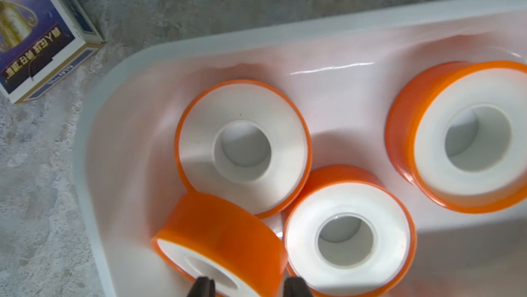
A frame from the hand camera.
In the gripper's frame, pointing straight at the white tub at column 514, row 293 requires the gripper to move down.
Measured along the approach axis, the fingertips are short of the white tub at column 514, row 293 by 38 millimetres.
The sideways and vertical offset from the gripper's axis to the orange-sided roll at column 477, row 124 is 129 millimetres right and 26 millimetres up.
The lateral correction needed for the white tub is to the right.
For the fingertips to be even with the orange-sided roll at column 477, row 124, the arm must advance 75 millimetres.
